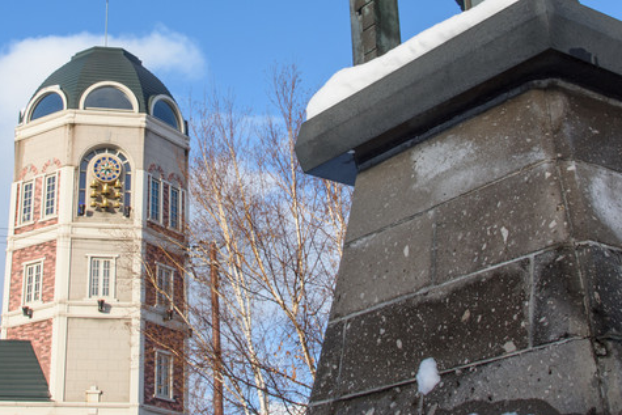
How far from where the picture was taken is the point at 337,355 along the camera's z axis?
301 cm

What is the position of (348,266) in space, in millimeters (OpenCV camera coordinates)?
(125, 195, 3169)

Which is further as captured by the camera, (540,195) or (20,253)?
(20,253)

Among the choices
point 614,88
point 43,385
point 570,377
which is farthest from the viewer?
point 43,385

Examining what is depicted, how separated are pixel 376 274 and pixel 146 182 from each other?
2968 centimetres

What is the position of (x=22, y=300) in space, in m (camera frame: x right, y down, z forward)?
(-9.74, 3.13, 31.28)

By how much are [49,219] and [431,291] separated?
29919 mm

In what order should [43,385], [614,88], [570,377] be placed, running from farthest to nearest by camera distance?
[43,385] > [614,88] > [570,377]

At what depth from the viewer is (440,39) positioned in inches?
119

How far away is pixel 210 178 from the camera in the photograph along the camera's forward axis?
645 inches

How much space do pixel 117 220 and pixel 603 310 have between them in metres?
29.6

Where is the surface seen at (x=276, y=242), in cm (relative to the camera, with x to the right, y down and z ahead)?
(-55, 55, 1488)

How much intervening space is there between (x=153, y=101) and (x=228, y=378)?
20812mm

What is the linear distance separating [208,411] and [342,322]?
1317cm

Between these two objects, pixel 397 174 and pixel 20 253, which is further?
pixel 20 253

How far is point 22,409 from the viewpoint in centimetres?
2835

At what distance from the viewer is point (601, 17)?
2.87 metres

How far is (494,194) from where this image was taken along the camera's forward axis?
2735 millimetres

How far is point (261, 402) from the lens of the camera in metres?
13.9

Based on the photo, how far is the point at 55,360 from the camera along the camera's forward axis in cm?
2956

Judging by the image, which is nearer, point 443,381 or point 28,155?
point 443,381

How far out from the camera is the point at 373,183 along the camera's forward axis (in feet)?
10.7

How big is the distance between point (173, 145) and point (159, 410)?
962 cm
